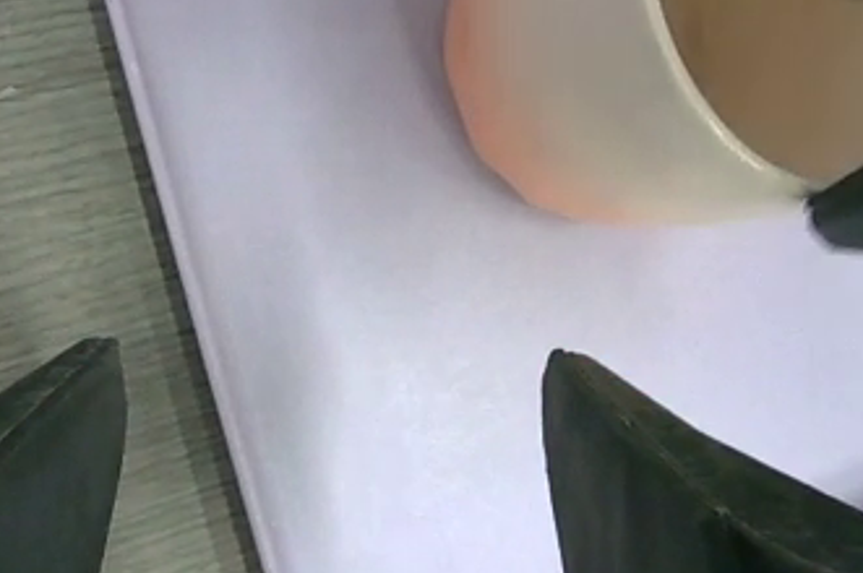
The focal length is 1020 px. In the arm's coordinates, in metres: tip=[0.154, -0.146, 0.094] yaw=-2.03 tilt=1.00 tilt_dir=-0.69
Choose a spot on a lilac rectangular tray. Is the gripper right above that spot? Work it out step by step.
Lilac rectangular tray: pixel (293, 272)
Where the gripper would land: (213, 352)
Error right in the image: about 0.020 m
Error up in the image: about 0.019 m
Image right, in the arm's axes = (cos(yaw), sin(yaw)) = (cos(-2.03), sin(-2.03)) = (-0.443, -0.896)
Image up, in the arm's axes = (-sin(yaw), cos(yaw)) = (0.896, -0.443)
Move = error right * image right + error up * image up = 0.020 * (-0.443, -0.896) + 0.019 * (0.896, -0.443) = (0.008, -0.026) m
Target = tip + move = (0.154, -0.146) + (0.008, -0.026) = (0.162, -0.172) m
Length of the move = sqrt(0.008^2 + (-0.026)^2) = 0.027 m
Lined up (within 0.02 m)? 0.027 >= 0.02, so no
